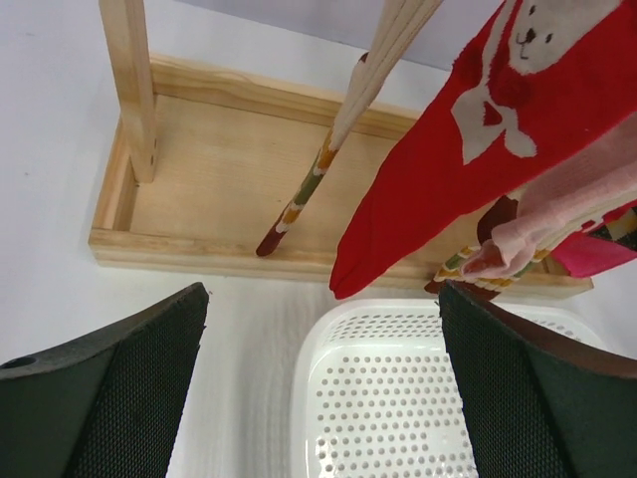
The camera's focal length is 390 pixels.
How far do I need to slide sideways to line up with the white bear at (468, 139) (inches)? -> right 2.7 in
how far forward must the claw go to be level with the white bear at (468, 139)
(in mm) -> 67 mm
